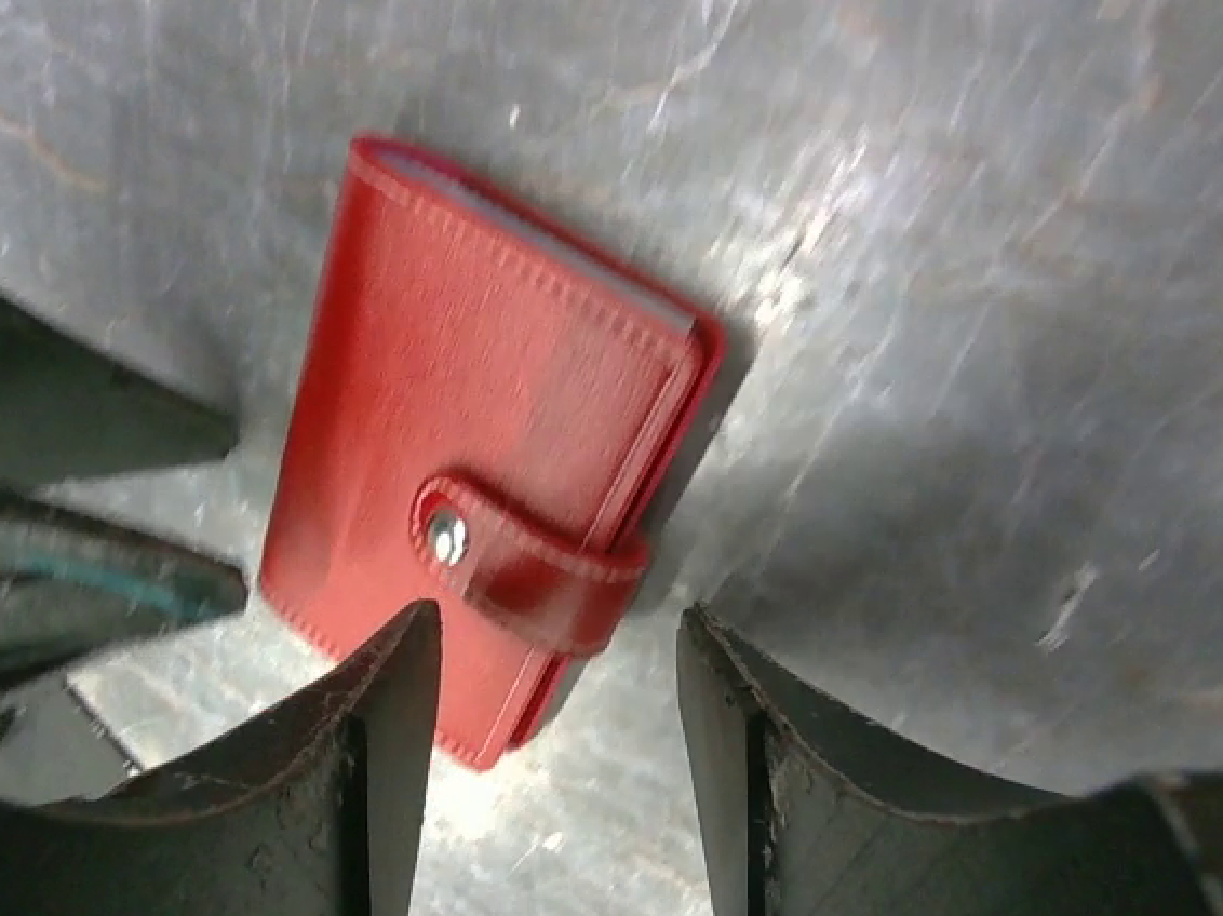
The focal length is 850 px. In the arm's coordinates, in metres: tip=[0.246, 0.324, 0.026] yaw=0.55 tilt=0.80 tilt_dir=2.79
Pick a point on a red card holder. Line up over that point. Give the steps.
Red card holder: pixel (502, 383)
Spot straight below the gripper: (556, 621)
Offset right in the image ≈ -0.010 m
Offset up in the image ≈ 0.041 m
Image right, in the arm's axes = (cos(yaw), sin(yaw)) = (cos(0.55), sin(0.55)) = (0.853, 0.523)
Image up, in the arm's axes = (-sin(yaw), cos(yaw)) = (-0.523, 0.853)
Move = offset right × image right + offset up × image up = -0.010 × (0.853, 0.523) + 0.041 × (-0.523, 0.853) = (-0.030, 0.030) m
Target = tip + move = (0.246, 0.324) + (-0.030, 0.030) = (0.216, 0.354) m
Distance to move = √((-0.030)² + 0.030²) = 0.042 m
Lined up before moving (within 0.02 m)? 0.042 ≥ 0.02, so no
